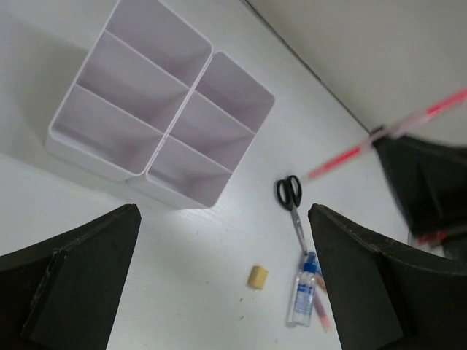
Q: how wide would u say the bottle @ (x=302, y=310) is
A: Close to 3.2 cm.
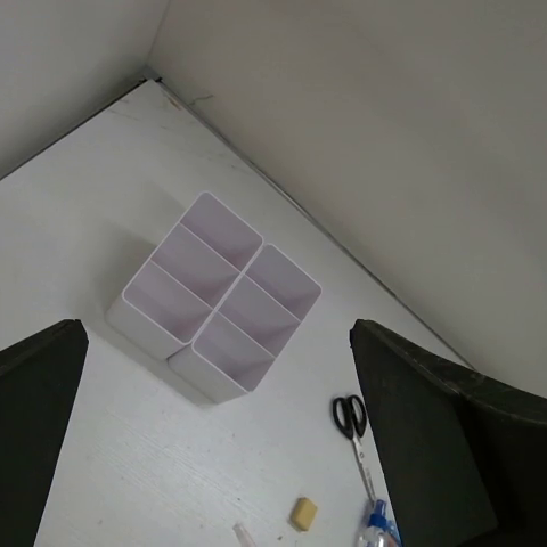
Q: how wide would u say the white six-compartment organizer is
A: Close to 19.8 cm.
